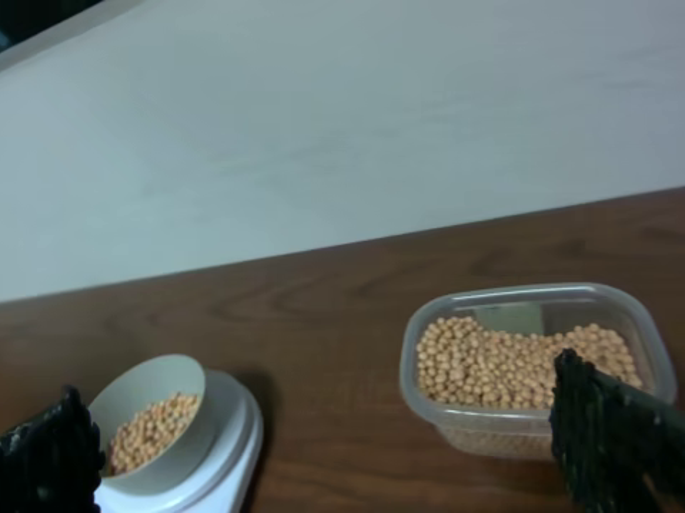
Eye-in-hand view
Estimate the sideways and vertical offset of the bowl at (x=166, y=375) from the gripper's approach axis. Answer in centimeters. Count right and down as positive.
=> [-13.0, 20.5]
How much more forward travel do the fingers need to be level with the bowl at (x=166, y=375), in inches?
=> 10.4
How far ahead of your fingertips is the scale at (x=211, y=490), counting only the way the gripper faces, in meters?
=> 0.177
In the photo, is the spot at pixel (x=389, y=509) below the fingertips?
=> yes
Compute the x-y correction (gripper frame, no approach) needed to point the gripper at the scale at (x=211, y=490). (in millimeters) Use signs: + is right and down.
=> [-75, 245]
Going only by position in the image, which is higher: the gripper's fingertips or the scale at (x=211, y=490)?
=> the gripper's fingertips
